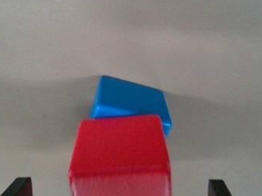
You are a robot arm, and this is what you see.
Operator: how much to move the arm left or right and up or down so it lines up with the blue block near [127, 99]
Answer in cm.
Robot: right 0.1 centimeters, then up 4.1 centimeters
Operator: From the fingertips, how far forward (along the gripper axis) is the blue block near [127, 99]? Answer in cm.
Robot: about 4.1 centimeters
Operator: What planar nudge makes the fingers point straight at the red block near [120, 185]? Answer in cm.
Robot: left 0.0 centimeters, then up 1.0 centimeters
